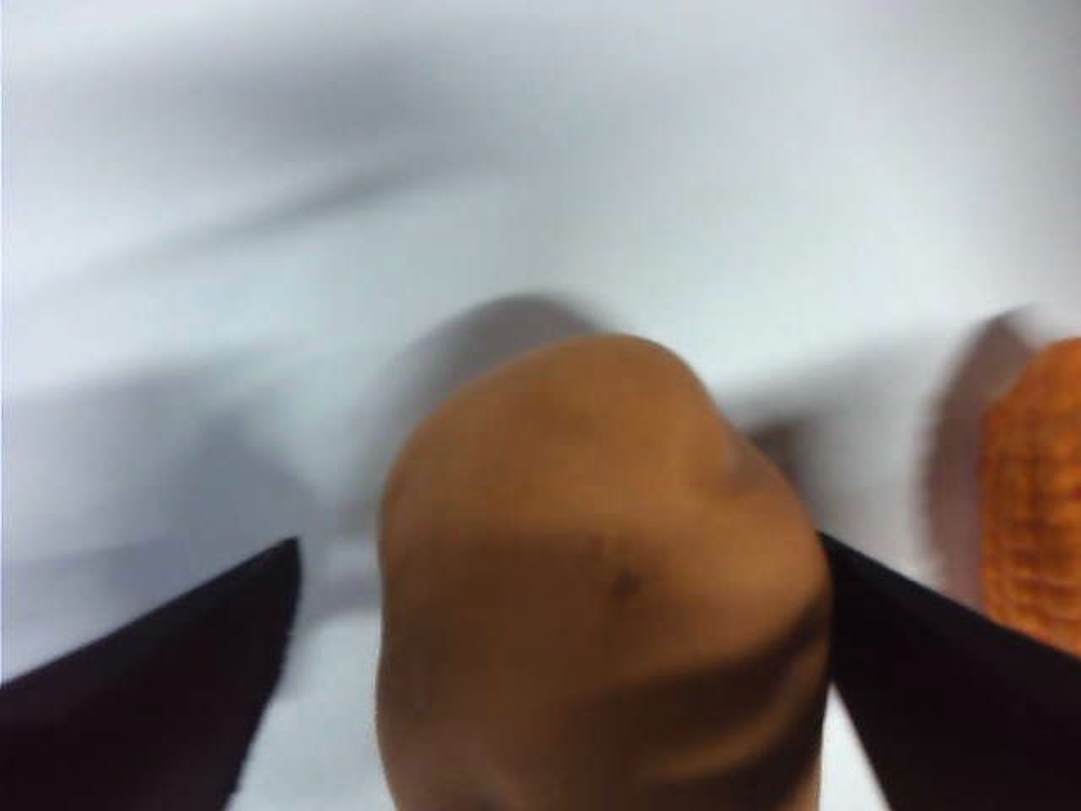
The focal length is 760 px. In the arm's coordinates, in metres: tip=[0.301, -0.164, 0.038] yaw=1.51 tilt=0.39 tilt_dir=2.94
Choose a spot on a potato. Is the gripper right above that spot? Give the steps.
Potato: pixel (605, 575)
Going straight down, the gripper lands at: (552, 561)
Gap right in the picture ≈ 0.004 m
Gap up in the picture ≈ 0.005 m
Picture right, in the arm's axes = (cos(yaw), sin(yaw)) = (cos(1.51), sin(1.51)) = (0.061, 0.998)
Picture up, in the arm's axes = (-sin(yaw), cos(yaw)) = (-0.998, 0.061)
Move = gap right × picture right + gap up × picture up = 0.004 × (0.061, 0.998) + 0.005 × (-0.998, 0.061) = (-0.005, 0.004) m
New position = tip + move = (0.301, -0.164) + (-0.005, 0.004) = (0.296, -0.160) m
Length of the move = √((-0.005)² + 0.004²) = 0.006 m
Lined up (within 0.02 m)? 0.006 < 0.02, so yes
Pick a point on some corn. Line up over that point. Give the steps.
Corn: pixel (1031, 460)
Going straight down, the gripper lands at: (552, 561)
Gap right in the picture ≈ 0.086 m
Gap up in the picture ≈ 0.016 m
Picture right, in the arm's axes = (cos(yaw), sin(yaw)) = (cos(1.51), sin(1.51)) = (0.061, 0.998)
Picture up, in the arm's axes = (-sin(yaw), cos(yaw)) = (-0.998, 0.061)
Move = gap right × picture right + gap up × picture up = 0.086 × (0.061, 0.998) + 0.016 × (-0.998, 0.061) = (-0.011, 0.087) m
New position = tip + move = (0.301, -0.164) + (-0.011, 0.087) = (0.290, -0.077) m
Length of the move = √((-0.011)² + 0.087²) = 0.088 m
Lined up already (within 0.02 m)? 0.088 ≥ 0.02, so no
